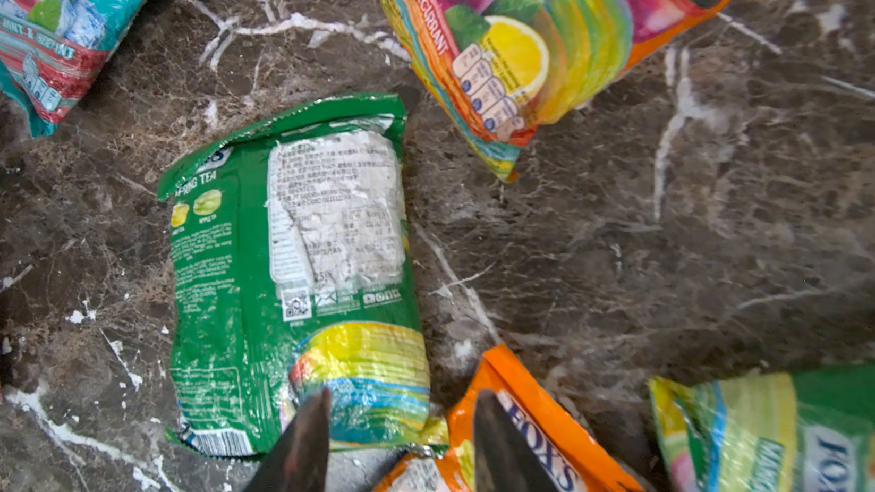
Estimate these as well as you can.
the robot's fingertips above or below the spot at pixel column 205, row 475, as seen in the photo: above
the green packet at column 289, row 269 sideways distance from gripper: 4 centimetres left
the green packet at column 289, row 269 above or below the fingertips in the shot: above
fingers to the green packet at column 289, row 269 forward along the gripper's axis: 6 centimetres
